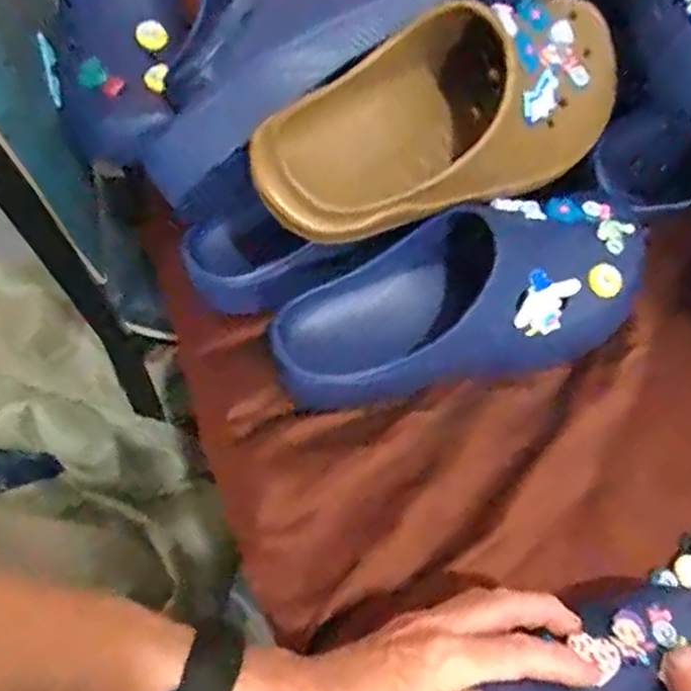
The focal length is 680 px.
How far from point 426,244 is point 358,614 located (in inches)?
10.21

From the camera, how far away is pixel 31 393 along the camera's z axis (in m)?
0.94

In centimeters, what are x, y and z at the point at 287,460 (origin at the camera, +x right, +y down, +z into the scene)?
(-4.0, 8.0, 46.8)

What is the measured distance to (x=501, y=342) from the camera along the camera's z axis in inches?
19.55

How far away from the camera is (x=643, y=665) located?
1.107 ft

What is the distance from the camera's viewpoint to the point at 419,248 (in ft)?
1.63

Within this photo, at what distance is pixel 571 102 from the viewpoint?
19.46 inches

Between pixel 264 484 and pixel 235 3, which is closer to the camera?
pixel 264 484

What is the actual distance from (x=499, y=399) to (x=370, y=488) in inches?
4.56

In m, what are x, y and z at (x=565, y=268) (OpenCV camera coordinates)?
(0.160, -0.055, 0.496)

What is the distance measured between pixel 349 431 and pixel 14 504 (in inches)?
25.79

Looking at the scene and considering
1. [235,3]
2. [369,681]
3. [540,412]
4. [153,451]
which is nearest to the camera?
[369,681]

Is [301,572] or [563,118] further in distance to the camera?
[563,118]

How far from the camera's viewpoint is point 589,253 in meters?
0.50

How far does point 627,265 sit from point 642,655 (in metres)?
0.28

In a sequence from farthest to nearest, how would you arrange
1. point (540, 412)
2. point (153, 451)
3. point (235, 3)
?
point (153, 451) → point (235, 3) → point (540, 412)

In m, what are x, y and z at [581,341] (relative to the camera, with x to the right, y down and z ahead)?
(0.173, -0.003, 0.495)

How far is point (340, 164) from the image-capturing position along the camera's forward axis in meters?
0.45

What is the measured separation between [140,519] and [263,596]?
1.962ft

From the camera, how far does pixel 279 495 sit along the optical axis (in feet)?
1.49

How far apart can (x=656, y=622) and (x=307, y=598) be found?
0.20 meters

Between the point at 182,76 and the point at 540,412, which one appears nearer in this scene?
the point at 540,412

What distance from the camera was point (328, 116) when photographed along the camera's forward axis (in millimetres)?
439
